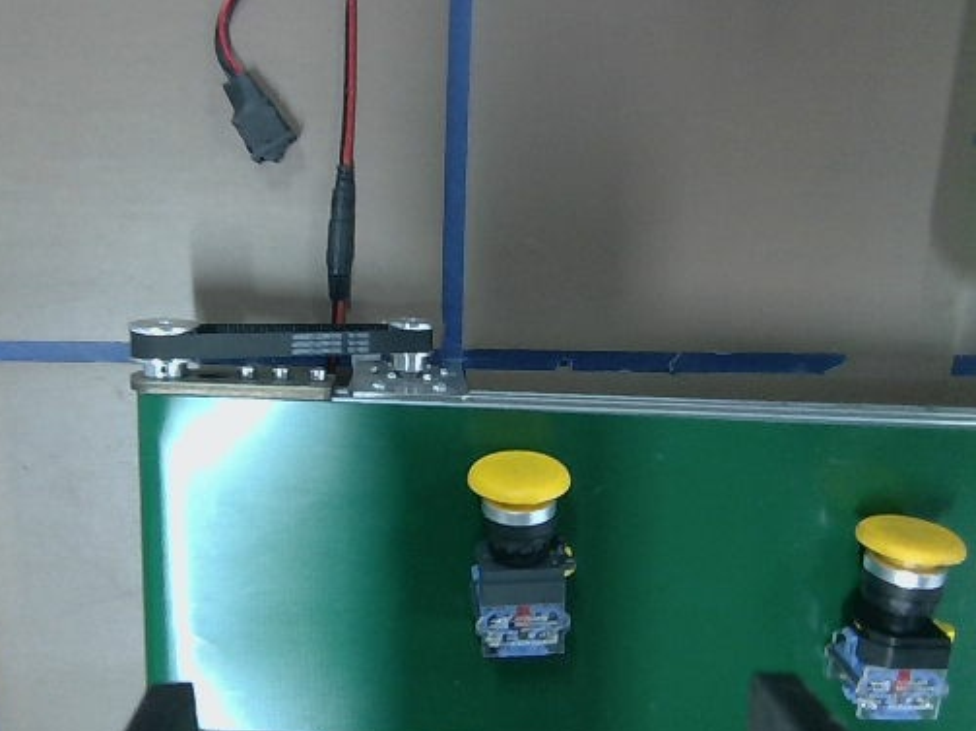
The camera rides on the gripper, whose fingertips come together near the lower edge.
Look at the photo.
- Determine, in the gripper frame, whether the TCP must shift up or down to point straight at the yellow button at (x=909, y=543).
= down
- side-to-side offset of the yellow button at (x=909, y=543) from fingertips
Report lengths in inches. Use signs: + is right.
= 7.3
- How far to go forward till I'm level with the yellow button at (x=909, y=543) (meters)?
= 0.188
